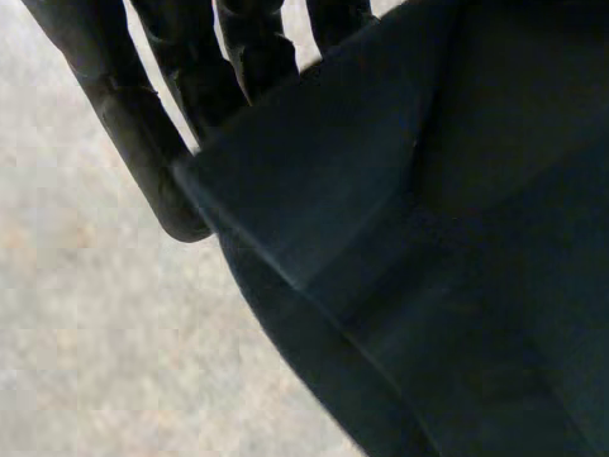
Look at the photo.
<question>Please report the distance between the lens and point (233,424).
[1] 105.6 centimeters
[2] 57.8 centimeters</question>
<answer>2</answer>
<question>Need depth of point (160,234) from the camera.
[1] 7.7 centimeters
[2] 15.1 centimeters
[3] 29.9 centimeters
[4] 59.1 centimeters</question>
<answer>4</answer>
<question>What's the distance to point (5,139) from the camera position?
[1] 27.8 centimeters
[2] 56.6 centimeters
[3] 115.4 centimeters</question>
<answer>2</answer>
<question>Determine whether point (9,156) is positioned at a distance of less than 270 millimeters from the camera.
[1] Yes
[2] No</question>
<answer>2</answer>
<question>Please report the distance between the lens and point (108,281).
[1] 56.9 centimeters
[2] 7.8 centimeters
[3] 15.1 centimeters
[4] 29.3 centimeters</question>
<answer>1</answer>
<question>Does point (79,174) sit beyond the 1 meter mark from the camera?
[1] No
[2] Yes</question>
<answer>1</answer>
